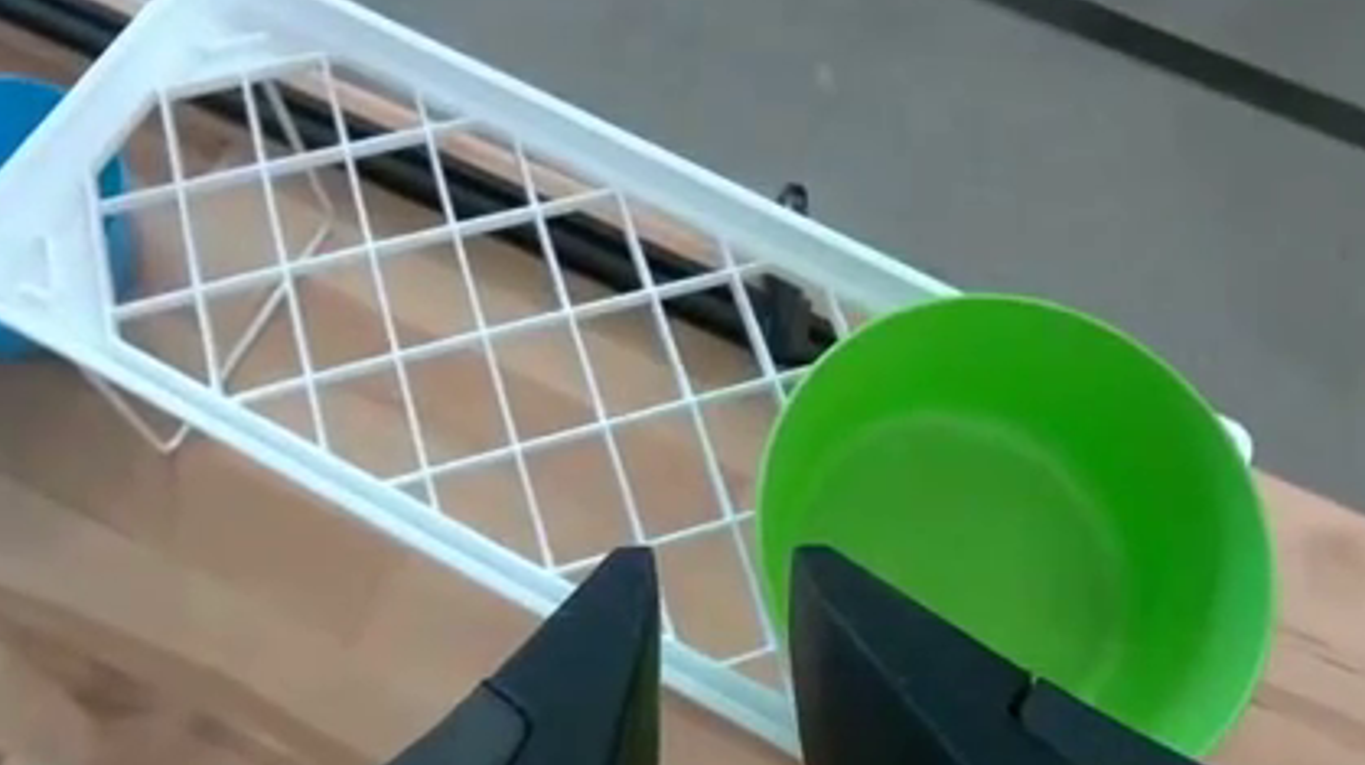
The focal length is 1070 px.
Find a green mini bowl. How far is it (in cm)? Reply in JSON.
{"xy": [1001, 457], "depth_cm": 28.0}
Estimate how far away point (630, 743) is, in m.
0.07
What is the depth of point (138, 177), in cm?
47.6
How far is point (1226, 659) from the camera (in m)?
0.24
